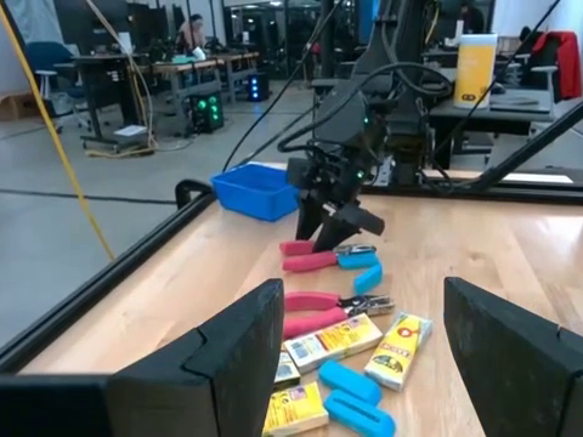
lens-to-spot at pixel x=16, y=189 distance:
3.40 m
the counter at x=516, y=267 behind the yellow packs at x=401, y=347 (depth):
0.14 m
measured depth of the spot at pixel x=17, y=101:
5.32 m
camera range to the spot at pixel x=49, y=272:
2.21 m
